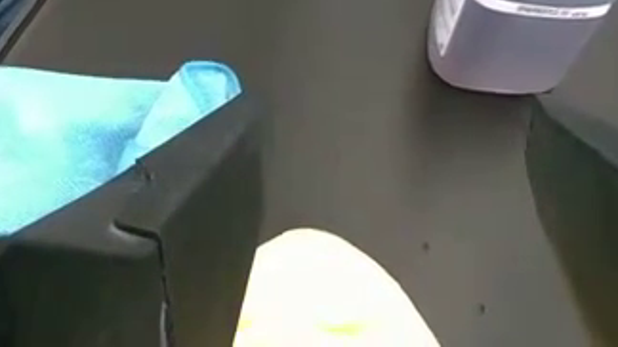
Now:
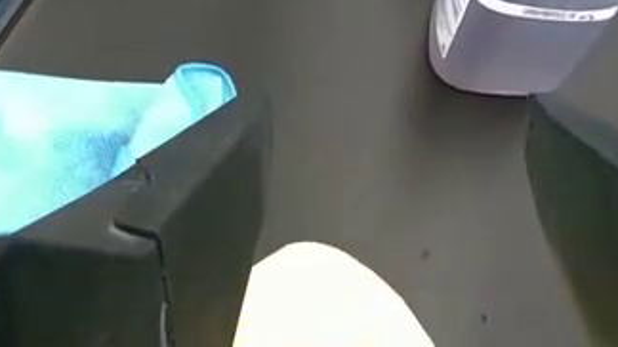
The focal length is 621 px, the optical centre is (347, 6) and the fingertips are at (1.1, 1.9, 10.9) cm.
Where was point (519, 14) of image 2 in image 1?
[514, 11]
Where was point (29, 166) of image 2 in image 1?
[41, 158]
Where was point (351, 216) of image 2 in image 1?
[353, 209]
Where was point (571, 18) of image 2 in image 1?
[564, 15]
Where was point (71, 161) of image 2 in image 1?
[80, 153]
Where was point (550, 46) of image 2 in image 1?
[545, 44]
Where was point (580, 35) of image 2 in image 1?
[576, 32]
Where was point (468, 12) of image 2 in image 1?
[464, 10]
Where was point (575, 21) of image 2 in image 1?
[568, 18]
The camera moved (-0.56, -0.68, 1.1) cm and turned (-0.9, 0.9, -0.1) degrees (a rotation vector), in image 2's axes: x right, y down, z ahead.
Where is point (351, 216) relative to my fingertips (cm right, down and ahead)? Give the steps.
Match in image 1: (353, 209)
Lens distortion: small
Corrected for the turn = (353, 209) rotated by (0.9, -0.9, 0.1) degrees = (343, 198)
Parallax in y = 198 - 216 = -18 px
Pixels from centre = 198 - 6 = 192 px
Depth = (focal length * move down - pixels from centre * move ahead) / parallax = (621 * (-0.68) - 192 * 1.1) / (-18) = (-422.28 - 211.2) / (-18) = -633.48 / (-18) = 35.2 cm
Right of the camera = (x - centre x) * depth / focal length = (351 - 347) * 35.2 / 621 = 0.2 cm
Down from the camera = (y - centre y) * depth / focal length = (216 - 6) * 35.2 / 621 = 11.9 cm
Offset = (right, down, depth) - fingertips = (0.2, 11.9, 35.2) - (1.1, 1.9, 10.9) = (-0.9, 10.0, 24.3) cm
Would closing now pinch that exact spot? no
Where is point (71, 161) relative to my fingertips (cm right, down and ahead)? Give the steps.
Match in image 1: (80, 153)
Lens distortion: small
Corrected for the turn = (80, 153) rotated by (0.9, -0.9, 0.1) degrees = (69, 143)
Parallax in y = 143 - 161 = -18 px
Pixels from centre = 143 - 6 = 137 px
Depth = (focal length * move down - pixels from centre * move ahead) / parallax = (621 * (-0.68) - 137 * 1.1) / (-18) = (-422.28 - 150.7) / (-18) = -572.98 / (-18) = 31.8 cm
Right of the camera ~ -14.3 cm
Down from the camera ~ 8.0 cm
Offset = (right, down, depth) - fingertips = (-14.3, 8.0, 31.8) - (1.1, 1.9, 10.9) = (-15.4, 6.1, 20.9) cm
Would closing now pinch that exact spot? no
